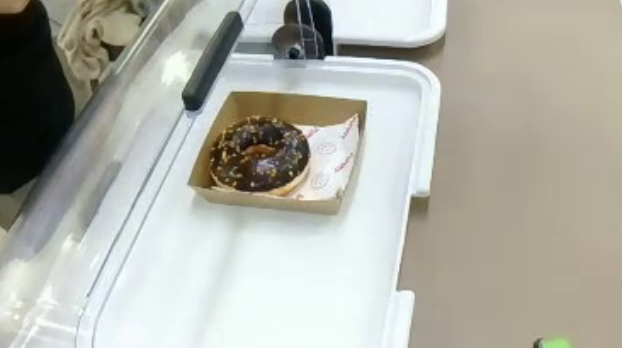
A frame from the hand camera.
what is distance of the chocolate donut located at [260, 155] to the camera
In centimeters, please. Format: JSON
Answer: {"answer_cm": 56.0}
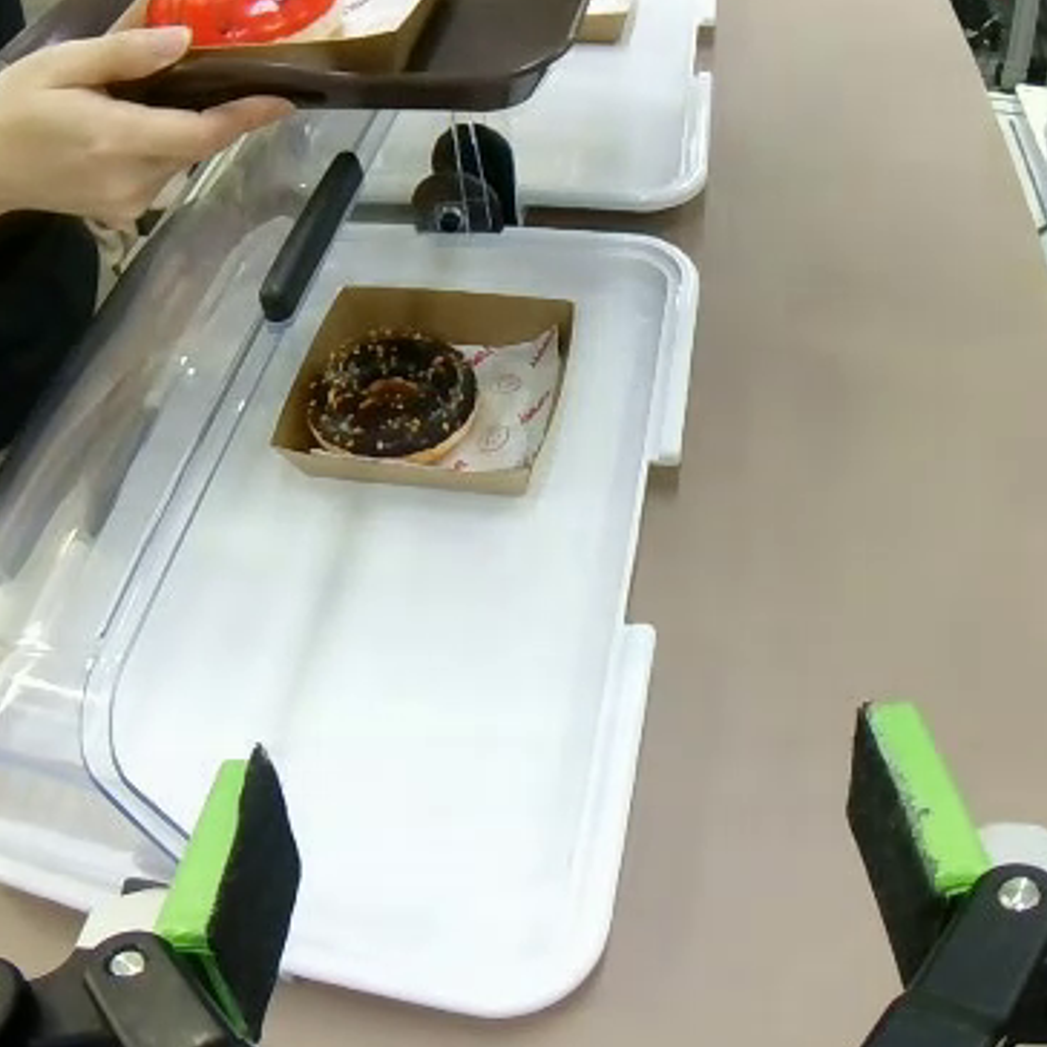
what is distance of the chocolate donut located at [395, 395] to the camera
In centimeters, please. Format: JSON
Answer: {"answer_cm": 56.0}
